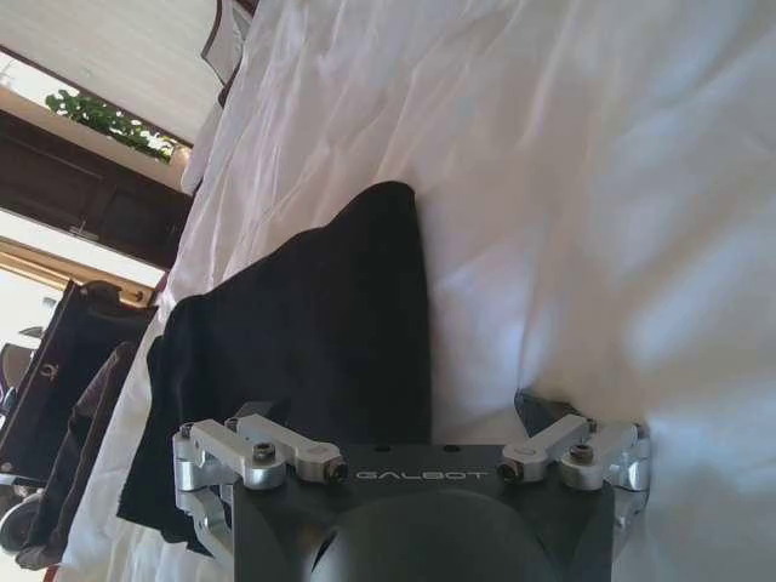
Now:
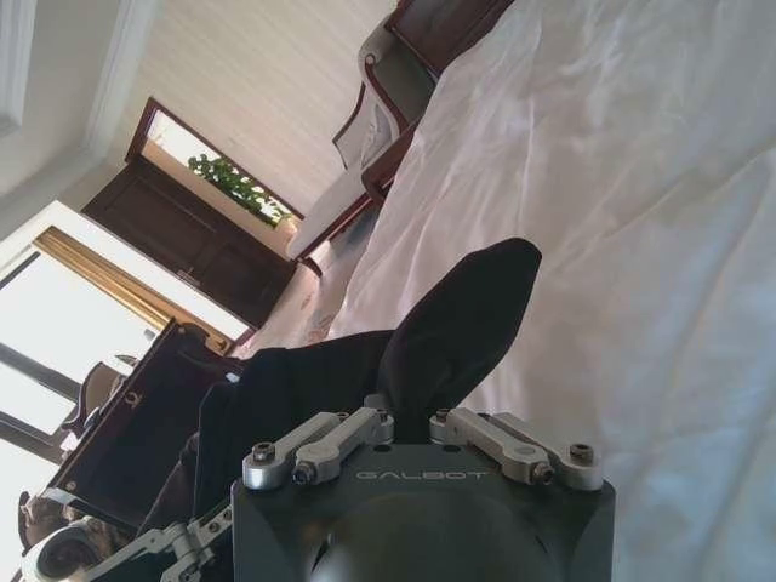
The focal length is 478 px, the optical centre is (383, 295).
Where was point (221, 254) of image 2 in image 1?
[113, 200]
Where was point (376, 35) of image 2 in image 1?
out of view
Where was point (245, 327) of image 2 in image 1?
[161, 273]
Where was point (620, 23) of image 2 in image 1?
out of view
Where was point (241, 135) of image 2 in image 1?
[96, 62]
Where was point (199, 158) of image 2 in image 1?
[59, 95]
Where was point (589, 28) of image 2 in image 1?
out of view
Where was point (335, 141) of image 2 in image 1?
[204, 56]
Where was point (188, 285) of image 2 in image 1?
[85, 241]
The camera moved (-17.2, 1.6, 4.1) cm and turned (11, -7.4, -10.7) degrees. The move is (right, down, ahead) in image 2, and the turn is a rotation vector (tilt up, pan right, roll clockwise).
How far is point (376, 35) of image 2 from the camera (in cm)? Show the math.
In image 1: out of view, so can't triangulate
Estimated depth ≈ 275.6 cm
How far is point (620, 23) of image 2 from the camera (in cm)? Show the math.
In image 1: out of view, so can't triangulate
Estimated depth ≈ 63.6 cm
